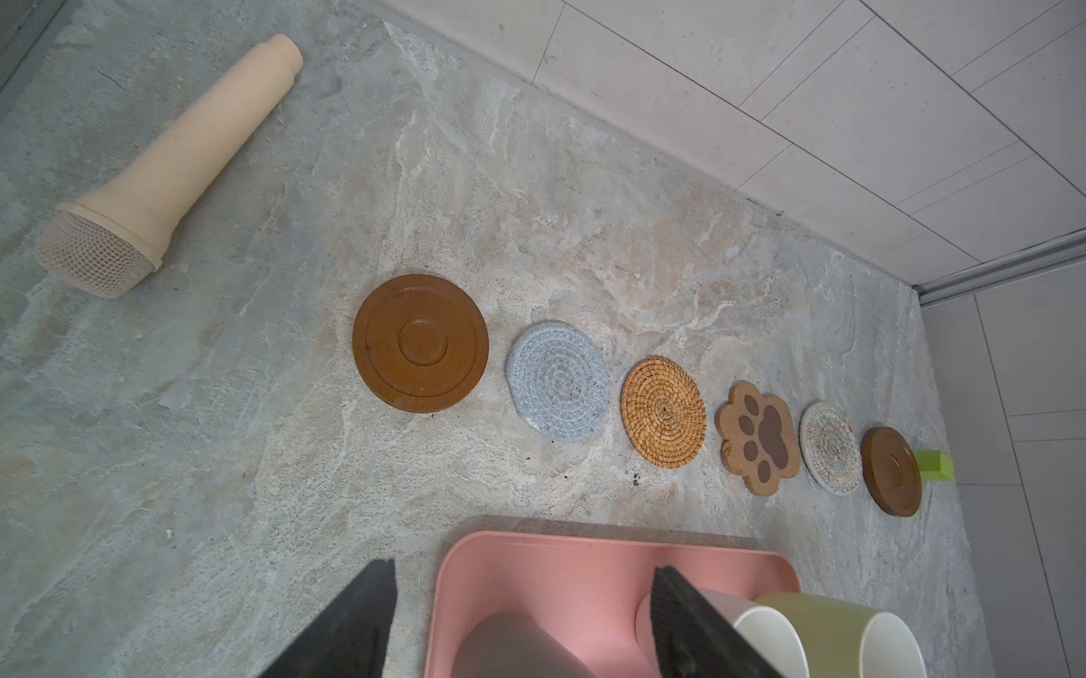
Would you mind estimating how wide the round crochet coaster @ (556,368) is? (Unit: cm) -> 10.5 cm, roughly.
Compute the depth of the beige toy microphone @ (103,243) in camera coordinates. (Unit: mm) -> That's 220 mm.
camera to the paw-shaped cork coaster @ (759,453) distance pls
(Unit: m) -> Close to 0.421 m.
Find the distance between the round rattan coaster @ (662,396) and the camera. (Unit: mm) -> 392 mm or so.
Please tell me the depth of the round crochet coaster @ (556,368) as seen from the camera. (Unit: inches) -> Its depth is about 13.9 in.
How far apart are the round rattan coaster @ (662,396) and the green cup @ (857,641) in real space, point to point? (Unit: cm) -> Just about 21.6 cm.
